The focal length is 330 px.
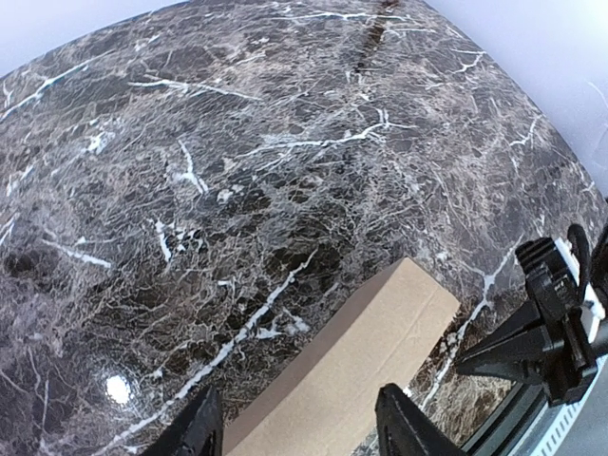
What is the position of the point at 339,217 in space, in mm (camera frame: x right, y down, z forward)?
(42, -12, 310)

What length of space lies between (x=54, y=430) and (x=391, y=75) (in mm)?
569

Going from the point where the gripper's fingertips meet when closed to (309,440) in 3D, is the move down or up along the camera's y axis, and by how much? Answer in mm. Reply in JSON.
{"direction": "down", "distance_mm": 57}

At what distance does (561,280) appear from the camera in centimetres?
12.8

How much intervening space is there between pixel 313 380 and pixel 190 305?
0.445 ft

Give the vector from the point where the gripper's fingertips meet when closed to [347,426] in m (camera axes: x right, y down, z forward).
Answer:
(0.025, 0.052, 0.060)

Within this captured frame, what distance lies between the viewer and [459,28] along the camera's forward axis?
54.8 cm

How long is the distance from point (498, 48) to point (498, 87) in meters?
0.146

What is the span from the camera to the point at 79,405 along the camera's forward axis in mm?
202

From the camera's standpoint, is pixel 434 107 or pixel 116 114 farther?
pixel 434 107

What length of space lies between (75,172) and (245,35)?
29.2 cm

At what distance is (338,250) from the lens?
296mm

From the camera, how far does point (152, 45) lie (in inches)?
14.61

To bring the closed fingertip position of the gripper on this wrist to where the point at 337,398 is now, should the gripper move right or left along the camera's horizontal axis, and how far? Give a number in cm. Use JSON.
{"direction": "right", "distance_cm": 2.0}

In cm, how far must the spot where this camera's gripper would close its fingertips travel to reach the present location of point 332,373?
7.8

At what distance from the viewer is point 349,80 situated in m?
0.395

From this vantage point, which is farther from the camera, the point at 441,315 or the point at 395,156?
the point at 395,156

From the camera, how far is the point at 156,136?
0.313 metres

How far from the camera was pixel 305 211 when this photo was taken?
1.005 feet

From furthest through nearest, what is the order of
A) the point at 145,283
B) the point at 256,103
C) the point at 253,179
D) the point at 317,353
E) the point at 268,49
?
the point at 268,49, the point at 256,103, the point at 253,179, the point at 145,283, the point at 317,353

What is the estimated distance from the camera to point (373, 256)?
11.82 inches

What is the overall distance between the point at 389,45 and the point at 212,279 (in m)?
0.444

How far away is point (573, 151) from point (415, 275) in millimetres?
574

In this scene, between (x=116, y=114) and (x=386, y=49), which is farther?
(x=386, y=49)

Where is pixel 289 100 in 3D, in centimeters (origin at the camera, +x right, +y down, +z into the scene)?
(-0.8, -15.1, 36.1)

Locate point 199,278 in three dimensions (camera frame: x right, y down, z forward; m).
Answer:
(-0.081, 0.042, 0.265)

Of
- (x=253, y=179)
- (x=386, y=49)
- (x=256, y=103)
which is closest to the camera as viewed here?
(x=253, y=179)
